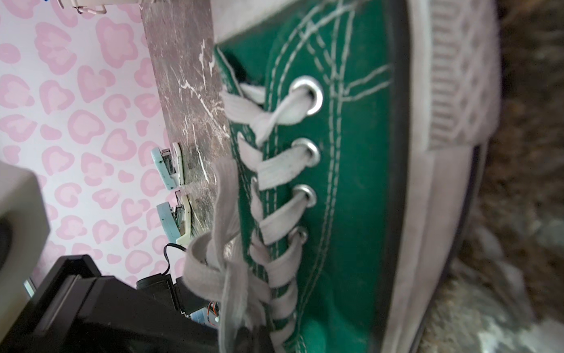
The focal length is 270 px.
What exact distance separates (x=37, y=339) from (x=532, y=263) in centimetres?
15.7

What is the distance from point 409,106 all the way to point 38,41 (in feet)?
2.300

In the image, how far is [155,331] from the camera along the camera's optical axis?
103mm

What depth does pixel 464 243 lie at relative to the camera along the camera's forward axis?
8.5 centimetres

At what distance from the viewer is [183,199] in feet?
1.807

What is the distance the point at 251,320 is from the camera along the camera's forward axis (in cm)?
9.0

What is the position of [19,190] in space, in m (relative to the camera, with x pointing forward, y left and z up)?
(0.056, 0.060, -0.003)

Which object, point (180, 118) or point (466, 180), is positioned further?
point (180, 118)

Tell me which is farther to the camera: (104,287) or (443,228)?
(104,287)

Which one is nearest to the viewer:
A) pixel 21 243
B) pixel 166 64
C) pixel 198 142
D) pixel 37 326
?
pixel 21 243

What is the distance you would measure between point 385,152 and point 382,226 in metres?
0.019

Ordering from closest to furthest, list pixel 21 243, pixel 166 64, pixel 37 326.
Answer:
pixel 21 243
pixel 37 326
pixel 166 64

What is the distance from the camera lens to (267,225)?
95 millimetres

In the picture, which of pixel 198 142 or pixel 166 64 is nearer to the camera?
pixel 198 142

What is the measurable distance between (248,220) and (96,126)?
0.638m

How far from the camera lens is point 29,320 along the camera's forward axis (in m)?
0.095

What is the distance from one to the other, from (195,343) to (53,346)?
0.168 ft

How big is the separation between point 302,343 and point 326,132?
0.098 meters

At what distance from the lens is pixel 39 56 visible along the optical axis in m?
0.496

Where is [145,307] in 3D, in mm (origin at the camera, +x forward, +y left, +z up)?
(109, 59, -53)

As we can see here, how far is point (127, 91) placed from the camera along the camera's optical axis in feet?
1.944

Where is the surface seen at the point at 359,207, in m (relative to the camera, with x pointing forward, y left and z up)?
(0.078, -0.021, -0.008)

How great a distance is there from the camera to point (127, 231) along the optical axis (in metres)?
0.687
